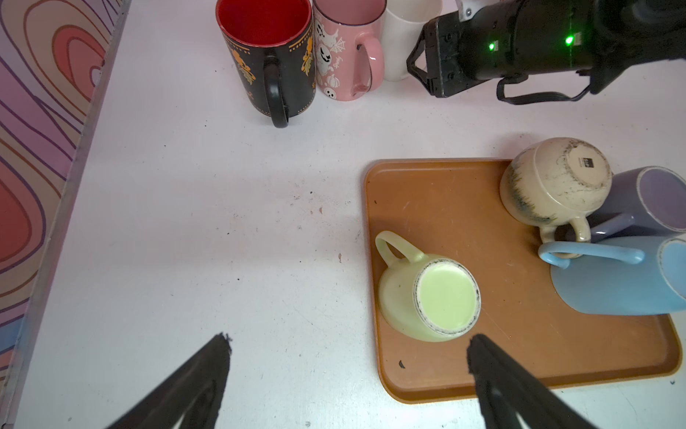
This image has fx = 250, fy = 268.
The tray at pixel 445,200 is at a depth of 33.9cm.
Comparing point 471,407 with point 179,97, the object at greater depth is point 179,97.
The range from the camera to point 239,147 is 34.6cm.
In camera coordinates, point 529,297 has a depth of 30.9cm.
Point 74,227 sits 30.3cm from the camera.
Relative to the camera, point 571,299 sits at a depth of 30.1cm.
